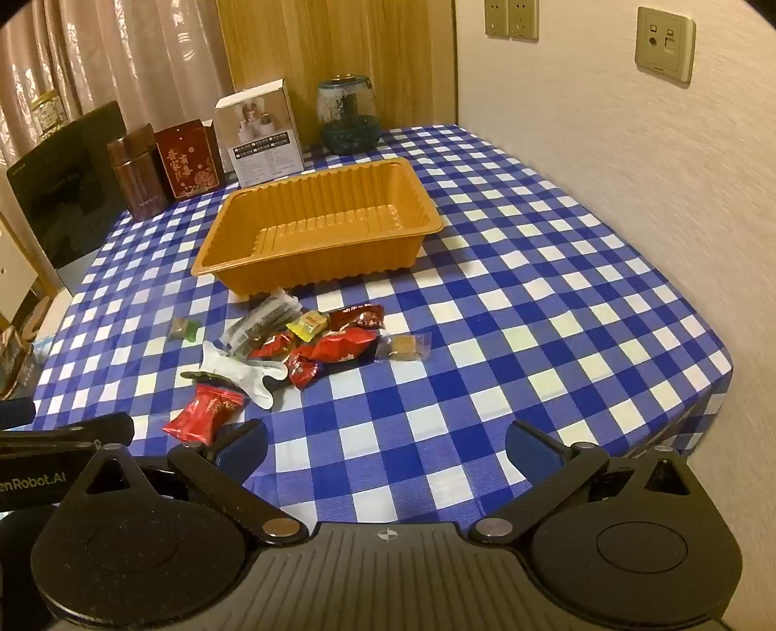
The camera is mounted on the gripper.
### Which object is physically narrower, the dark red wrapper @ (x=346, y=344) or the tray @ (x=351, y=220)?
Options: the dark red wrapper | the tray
the dark red wrapper

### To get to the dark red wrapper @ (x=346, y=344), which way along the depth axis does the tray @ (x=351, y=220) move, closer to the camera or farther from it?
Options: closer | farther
closer

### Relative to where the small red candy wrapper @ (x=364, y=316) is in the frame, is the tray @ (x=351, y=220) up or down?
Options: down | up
up

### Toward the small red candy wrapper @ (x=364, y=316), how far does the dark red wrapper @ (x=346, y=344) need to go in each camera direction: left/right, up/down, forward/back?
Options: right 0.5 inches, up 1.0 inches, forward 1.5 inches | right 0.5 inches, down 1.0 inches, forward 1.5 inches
right 0.5 inches, up 1.0 inches, forward 1.5 inches

